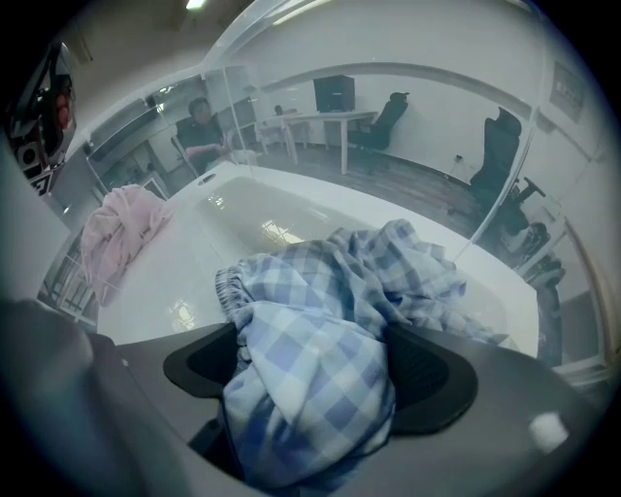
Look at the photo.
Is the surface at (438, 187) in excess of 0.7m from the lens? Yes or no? yes
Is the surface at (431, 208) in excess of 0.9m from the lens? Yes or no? yes
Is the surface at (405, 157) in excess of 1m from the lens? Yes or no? yes
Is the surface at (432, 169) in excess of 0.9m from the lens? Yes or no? yes
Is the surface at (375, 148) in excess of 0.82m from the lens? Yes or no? yes
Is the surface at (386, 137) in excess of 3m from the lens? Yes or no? no
